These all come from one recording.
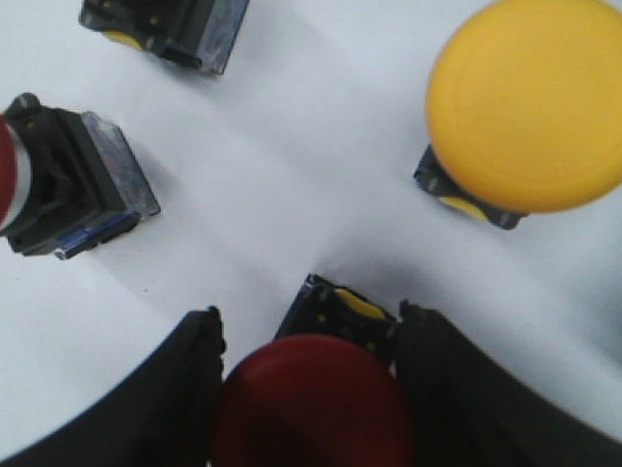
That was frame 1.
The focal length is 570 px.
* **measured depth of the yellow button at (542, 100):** 97 mm
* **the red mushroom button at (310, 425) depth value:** 103 mm
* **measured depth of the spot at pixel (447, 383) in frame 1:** 94 mm
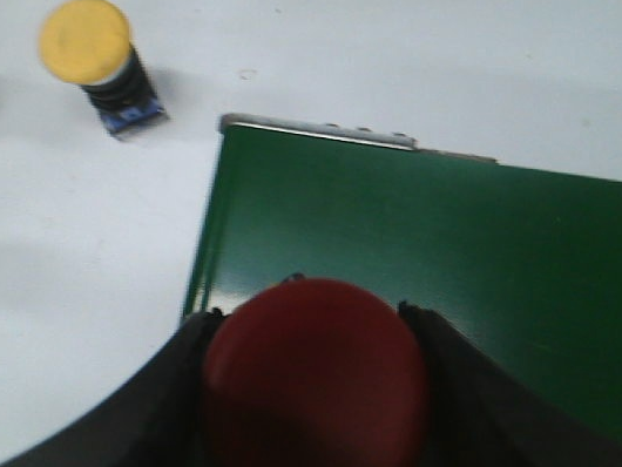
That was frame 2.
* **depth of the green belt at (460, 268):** 221 mm
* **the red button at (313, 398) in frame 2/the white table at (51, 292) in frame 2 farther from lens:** The white table
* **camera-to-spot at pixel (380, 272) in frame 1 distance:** 176 mm
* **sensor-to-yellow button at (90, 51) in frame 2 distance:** 231 mm
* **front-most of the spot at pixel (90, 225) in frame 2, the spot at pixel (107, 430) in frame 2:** The spot at pixel (107, 430) in frame 2
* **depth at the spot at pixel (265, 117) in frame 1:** 181 mm
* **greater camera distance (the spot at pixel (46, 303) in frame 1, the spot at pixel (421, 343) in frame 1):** The spot at pixel (46, 303) in frame 1
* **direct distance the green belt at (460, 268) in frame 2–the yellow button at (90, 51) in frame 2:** 170 mm
